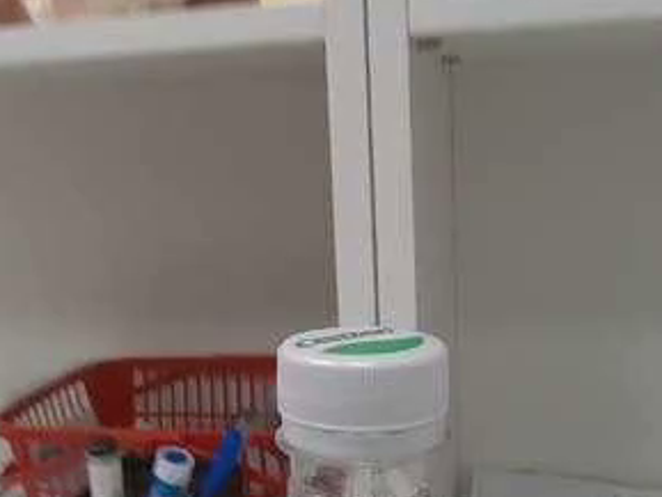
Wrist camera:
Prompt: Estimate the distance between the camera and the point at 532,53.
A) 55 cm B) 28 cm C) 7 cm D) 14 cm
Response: A

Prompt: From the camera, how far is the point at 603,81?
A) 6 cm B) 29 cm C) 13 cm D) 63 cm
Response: D

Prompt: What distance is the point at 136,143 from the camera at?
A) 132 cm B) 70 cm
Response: B

